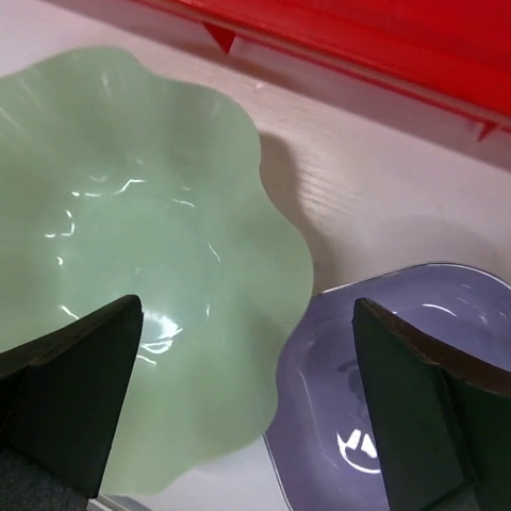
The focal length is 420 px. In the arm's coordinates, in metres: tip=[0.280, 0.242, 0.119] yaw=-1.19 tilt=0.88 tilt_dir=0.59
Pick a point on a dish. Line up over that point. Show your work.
Dish: at (95, 180)
Spot straight below the gripper: (274, 292)
Gap right in the picture ~ -0.129 m
Gap up in the picture ~ 0.063 m
Picture right, in the arm's axes = (cos(yaw), sin(yaw)) = (cos(-1.19), sin(-1.19)) = (0.372, -0.928)
Picture up, in the arm's axes = (-sin(yaw), cos(yaw)) = (0.928, 0.372)
Move = gap right * picture right + gap up * picture up = -0.129 * (0.372, -0.928) + 0.063 * (0.928, 0.372) = (0.010, 0.143) m
New position = tip + move = (0.280, 0.242) + (0.010, 0.143) = (0.290, 0.385) m
Length of the move = sqrt(0.010**2 + 0.143**2) = 0.143 m
Lined up already (within 0.02 m)? 0.143 >= 0.02, so no
